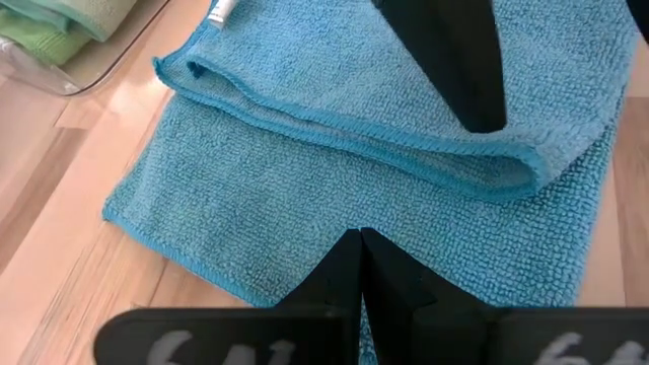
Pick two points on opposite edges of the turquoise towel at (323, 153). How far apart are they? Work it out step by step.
Real span: about 19.9 cm
Endpoints: (142, 153), (610, 153)
Span in the image = 610 - 142 = 468 px
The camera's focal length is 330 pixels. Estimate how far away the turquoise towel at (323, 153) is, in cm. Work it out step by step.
Distance from the camera = focal length * real span / span in the image = 330 * 19.9 / 468 = 14.0 cm
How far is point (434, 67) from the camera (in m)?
0.070
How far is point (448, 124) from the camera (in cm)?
12.8
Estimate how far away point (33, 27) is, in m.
0.226
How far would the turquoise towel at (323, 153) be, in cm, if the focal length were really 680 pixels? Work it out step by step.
Distance from the camera = focal length * real span / span in the image = 680 * 19.9 / 468 = 28.9 cm
